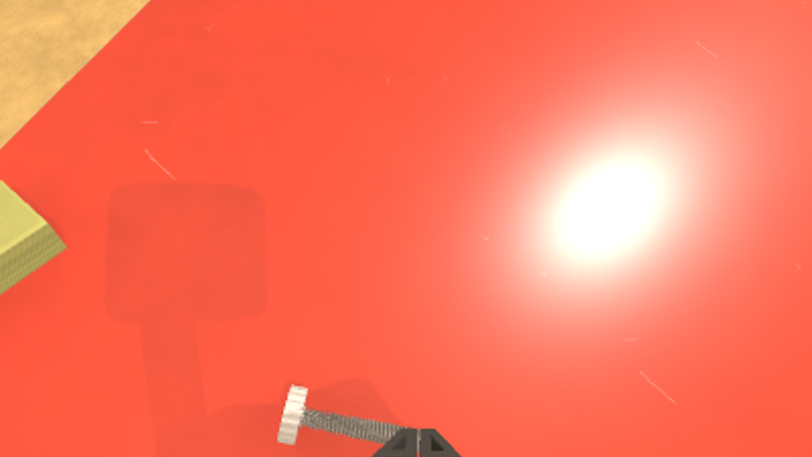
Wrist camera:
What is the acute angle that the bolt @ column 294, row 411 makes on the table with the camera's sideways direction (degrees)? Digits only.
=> 10
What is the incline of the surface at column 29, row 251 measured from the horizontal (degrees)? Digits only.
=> 90
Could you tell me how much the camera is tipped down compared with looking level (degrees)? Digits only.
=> 59
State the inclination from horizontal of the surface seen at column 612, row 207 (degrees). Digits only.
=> 0
